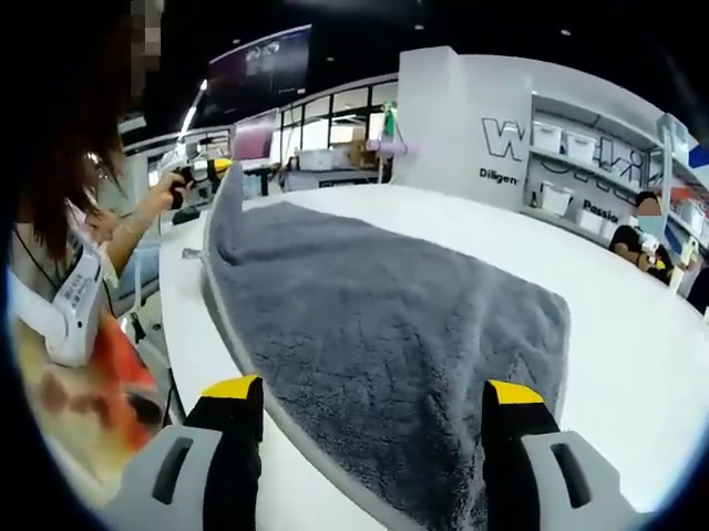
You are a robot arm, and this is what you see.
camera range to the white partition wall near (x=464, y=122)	216.1 cm
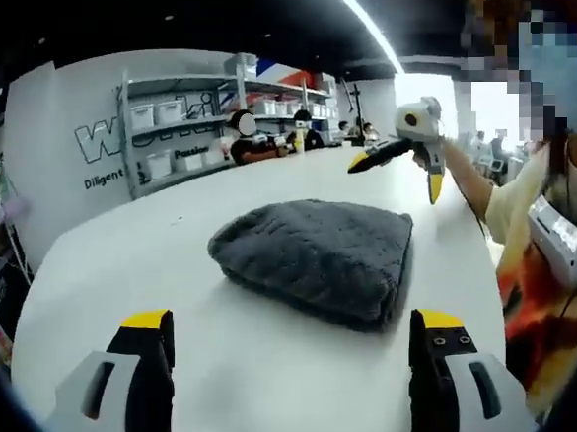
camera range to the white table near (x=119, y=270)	25.4 cm
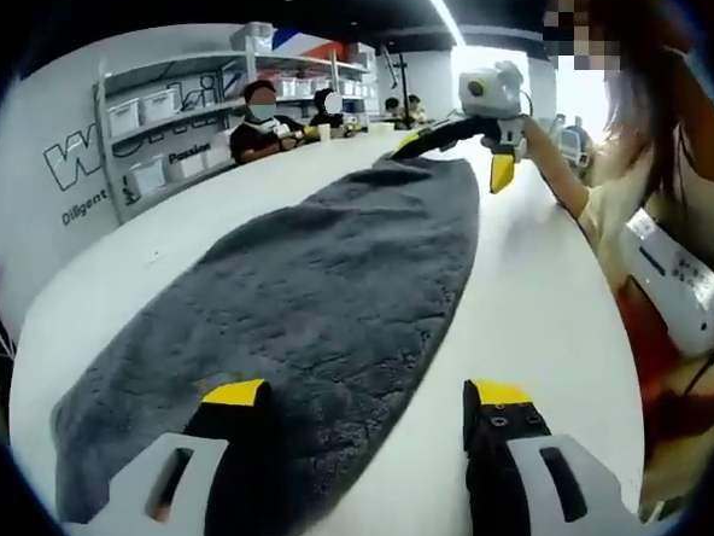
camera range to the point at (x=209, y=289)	21.6 cm
